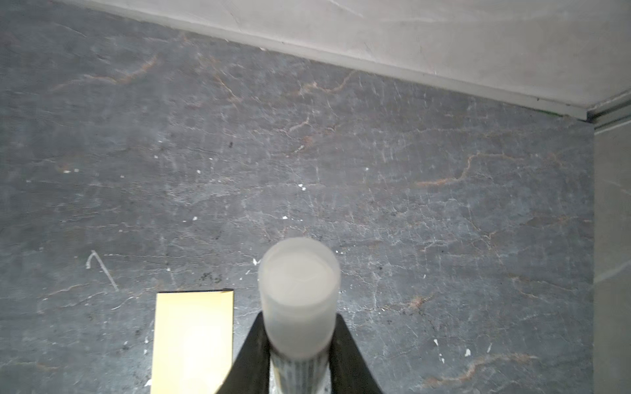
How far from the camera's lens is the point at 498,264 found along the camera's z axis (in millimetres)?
339

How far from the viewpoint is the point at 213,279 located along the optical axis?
1.073 feet

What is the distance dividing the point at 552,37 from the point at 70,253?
0.748 metres

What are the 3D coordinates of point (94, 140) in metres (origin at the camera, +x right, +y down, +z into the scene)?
(-0.334, -0.087, 0.356)

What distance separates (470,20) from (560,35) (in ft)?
0.396

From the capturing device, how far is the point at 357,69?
0.386 metres

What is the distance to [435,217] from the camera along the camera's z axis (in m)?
0.348

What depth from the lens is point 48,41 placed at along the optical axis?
0.382m

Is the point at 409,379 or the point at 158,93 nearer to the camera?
the point at 409,379

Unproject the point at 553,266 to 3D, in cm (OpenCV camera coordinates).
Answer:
(38.9, 9.9, 34.0)

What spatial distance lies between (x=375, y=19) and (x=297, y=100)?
0.520ft

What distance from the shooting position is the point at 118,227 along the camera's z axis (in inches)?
13.24

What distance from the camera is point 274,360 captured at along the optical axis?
7.9 centimetres

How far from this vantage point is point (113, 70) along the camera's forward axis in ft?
1.232

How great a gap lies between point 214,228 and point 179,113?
188 millimetres

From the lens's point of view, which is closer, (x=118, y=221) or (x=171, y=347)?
(x=171, y=347)

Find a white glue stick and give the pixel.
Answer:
(298, 290)
